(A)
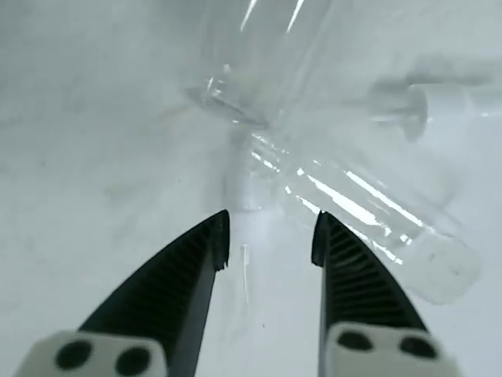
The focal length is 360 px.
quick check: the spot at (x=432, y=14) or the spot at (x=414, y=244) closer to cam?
spot at (x=432, y=14)
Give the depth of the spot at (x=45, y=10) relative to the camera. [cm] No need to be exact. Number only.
16
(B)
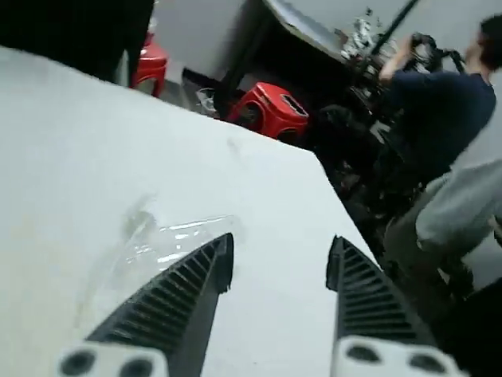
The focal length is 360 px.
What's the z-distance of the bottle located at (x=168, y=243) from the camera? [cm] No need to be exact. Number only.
34
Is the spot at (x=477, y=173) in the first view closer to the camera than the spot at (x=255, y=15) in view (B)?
yep
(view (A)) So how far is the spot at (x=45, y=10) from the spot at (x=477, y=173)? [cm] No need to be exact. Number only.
21
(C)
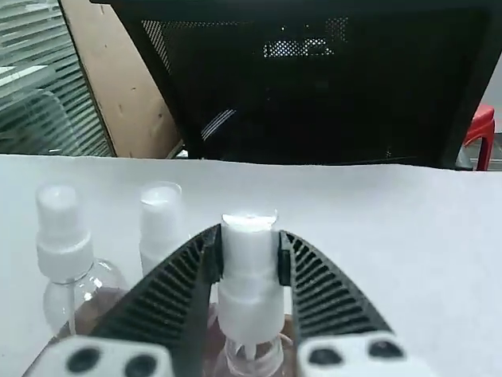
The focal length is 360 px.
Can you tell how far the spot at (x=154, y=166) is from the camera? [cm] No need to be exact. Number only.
50
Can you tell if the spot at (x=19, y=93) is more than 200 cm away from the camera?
nope
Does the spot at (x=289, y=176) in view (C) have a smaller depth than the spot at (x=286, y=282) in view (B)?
nope
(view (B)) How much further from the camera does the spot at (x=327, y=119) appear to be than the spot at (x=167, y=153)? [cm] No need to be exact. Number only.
132
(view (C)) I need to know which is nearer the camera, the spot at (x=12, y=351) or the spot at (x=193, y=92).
spot at (x=12, y=351)
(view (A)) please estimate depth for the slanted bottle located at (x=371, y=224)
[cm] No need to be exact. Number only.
19
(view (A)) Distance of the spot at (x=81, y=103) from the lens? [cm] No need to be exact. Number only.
17
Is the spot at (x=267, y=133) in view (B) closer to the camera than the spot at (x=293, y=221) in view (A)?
nope
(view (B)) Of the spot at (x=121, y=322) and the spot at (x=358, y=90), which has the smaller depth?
spot at (x=121, y=322)
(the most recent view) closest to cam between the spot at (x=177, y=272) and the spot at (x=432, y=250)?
spot at (x=177, y=272)
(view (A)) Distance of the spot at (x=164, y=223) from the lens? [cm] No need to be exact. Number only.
20
